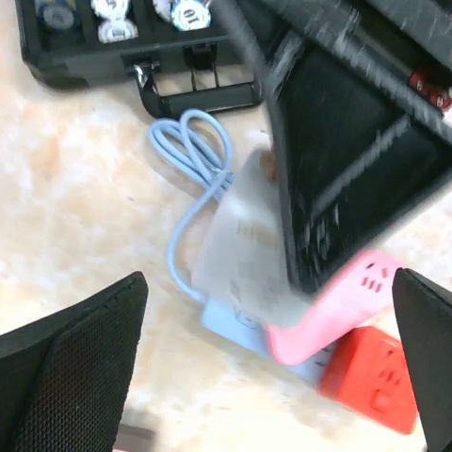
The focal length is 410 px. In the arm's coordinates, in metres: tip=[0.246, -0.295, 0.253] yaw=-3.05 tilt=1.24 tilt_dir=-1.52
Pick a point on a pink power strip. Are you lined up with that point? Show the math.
Pink power strip: pixel (358, 292)
Spot straight below the gripper: (263, 296)
Error right in the picture ≈ 0.091 m
Error up in the picture ≈ 0.034 m
Picture right, in the arm's axes = (cos(yaw), sin(yaw)) = (cos(-3.05), sin(-3.05)) = (-0.996, -0.091)
Picture up, in the arm's axes = (-sin(yaw), cos(yaw)) = (0.091, -0.996)
Move = error right * picture right + error up * picture up = 0.091 * (-0.996, -0.091) + 0.034 * (0.091, -0.996) = (-0.088, -0.042) m
New position = tip + move = (0.246, -0.295) + (-0.088, -0.042) = (0.158, -0.337) m
Distance to move = sqrt((-0.088)^2 + (-0.042)^2) = 0.098 m
Lined up (within 0.02 m)? 0.098 >= 0.02, so no
